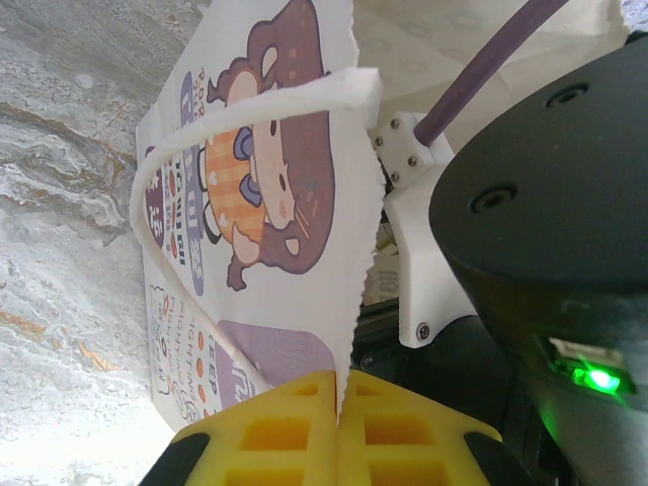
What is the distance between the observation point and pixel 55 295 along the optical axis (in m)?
0.266

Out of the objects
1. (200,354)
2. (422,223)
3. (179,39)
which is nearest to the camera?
(422,223)

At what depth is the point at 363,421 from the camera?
6.8cm

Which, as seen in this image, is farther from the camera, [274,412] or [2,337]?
[2,337]

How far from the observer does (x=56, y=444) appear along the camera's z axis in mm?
265

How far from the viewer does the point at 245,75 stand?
0.127 m

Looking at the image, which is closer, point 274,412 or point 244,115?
point 274,412

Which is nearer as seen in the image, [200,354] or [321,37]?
[321,37]

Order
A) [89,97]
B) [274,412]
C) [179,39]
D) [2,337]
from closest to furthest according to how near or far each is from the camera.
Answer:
[274,412] → [2,337] → [89,97] → [179,39]

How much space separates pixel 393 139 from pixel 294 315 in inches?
3.05

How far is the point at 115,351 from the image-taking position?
285mm

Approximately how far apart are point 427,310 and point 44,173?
0.876 feet

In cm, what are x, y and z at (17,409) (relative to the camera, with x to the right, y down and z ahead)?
(-20.1, 10.7, 25.4)

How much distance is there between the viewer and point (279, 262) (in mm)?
113

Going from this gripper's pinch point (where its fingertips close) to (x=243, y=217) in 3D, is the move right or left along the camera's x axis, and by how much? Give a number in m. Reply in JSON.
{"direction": "left", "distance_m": 0.029}

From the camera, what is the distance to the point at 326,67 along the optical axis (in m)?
0.087

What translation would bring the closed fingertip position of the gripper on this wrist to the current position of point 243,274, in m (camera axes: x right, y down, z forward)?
(-0.030, -0.024, 0.042)

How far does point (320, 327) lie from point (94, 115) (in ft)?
0.886

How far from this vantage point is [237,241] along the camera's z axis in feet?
0.449

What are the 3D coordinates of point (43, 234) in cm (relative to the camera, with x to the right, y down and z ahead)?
(-19.1, -0.6, 26.3)

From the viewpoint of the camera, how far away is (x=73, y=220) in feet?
0.892

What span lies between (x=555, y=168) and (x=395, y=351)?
100 millimetres

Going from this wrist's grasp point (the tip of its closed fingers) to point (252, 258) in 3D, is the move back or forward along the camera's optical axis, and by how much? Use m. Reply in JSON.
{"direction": "forward", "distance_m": 0.036}

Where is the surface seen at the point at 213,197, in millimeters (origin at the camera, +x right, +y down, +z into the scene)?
(-44, -17, 151)

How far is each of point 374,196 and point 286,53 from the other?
5.3 cm

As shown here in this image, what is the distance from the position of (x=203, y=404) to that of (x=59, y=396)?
144mm

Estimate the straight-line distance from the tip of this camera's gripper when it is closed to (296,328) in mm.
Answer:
21
